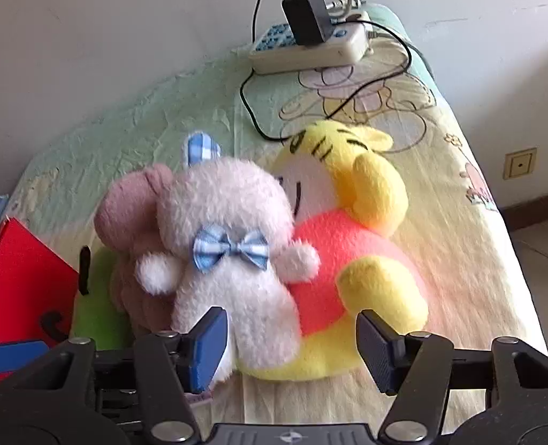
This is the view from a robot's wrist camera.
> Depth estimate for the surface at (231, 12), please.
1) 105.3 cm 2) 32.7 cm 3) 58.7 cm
3
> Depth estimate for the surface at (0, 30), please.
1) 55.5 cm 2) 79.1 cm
1
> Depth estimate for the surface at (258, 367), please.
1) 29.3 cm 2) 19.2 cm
2
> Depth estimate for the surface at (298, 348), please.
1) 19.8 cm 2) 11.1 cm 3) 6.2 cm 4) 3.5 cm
1
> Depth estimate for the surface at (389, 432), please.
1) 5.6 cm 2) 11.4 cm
1
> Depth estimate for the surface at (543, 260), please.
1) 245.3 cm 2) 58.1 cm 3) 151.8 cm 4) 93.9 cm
4
